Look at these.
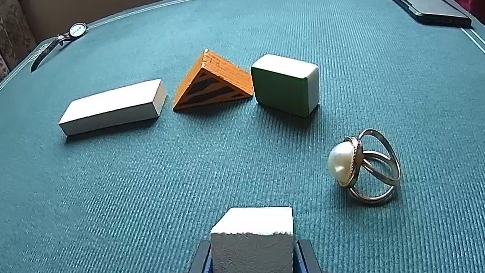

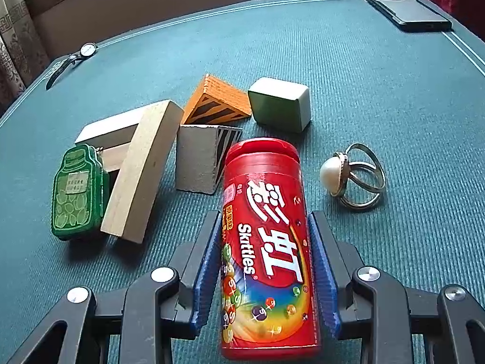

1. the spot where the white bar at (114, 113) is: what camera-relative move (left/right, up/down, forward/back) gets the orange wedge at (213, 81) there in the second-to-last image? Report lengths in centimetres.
Left 7.7 cm, then down 1.8 cm, then forward 0.8 cm.
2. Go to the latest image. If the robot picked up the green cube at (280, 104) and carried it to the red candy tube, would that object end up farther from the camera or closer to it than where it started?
Closer.
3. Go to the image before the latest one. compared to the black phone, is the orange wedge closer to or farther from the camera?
Closer.
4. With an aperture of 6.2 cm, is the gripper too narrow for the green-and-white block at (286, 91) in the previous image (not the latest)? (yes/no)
No.
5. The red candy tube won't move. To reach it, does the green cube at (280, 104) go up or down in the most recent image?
Down.
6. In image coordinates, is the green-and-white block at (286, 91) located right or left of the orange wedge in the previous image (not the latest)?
Right.
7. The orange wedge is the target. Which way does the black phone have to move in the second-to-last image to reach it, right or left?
Left.
